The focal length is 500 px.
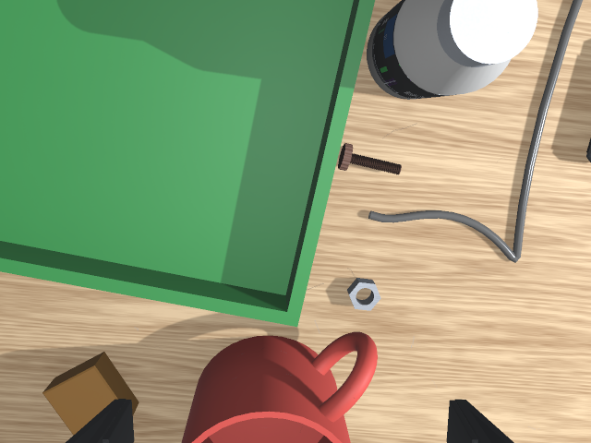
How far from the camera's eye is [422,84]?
201mm

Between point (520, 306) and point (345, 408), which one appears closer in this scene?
point (345, 408)

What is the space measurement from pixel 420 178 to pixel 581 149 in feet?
0.301

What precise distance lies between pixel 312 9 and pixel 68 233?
17.6 centimetres

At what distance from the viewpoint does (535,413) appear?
0.312 meters

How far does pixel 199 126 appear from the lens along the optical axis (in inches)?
10.31

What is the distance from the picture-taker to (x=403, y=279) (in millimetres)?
289

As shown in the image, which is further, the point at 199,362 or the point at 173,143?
the point at 199,362

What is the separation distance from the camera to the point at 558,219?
286 millimetres

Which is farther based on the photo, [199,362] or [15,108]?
[199,362]

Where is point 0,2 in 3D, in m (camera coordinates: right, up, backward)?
(-0.145, 0.108, -0.244)

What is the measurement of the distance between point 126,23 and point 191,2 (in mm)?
34

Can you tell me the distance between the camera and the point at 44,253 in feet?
0.871

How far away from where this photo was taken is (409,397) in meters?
0.305

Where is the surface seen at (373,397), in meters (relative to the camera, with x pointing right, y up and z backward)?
(0.048, -0.108, -0.304)

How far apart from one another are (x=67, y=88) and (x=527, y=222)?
261mm

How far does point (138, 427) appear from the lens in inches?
11.82

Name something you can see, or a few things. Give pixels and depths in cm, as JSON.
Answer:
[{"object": "nut", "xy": [369, 300], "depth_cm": 28.5}, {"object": "mug", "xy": [279, 391], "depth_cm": 23.4}, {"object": "bottle", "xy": [447, 44], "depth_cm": 17.4}, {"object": "bolt", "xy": [365, 161], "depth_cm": 26.4}, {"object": "block", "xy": [87, 391], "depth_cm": 27.4}]
